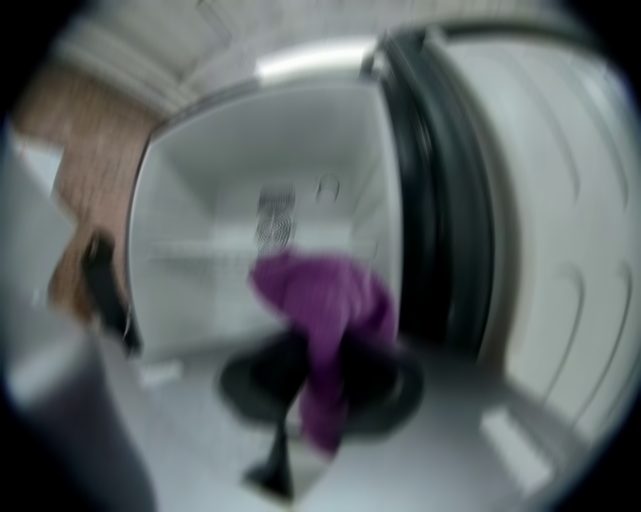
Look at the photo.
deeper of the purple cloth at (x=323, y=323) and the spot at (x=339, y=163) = the spot at (x=339, y=163)
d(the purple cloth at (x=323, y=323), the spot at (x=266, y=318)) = 282mm
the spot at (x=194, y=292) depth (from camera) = 270mm
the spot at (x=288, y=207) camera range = 292mm
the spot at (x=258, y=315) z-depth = 312mm
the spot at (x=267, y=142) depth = 212mm
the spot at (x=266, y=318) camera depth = 309mm
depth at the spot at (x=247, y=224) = 313mm
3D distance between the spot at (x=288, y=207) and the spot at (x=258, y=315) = 248mm
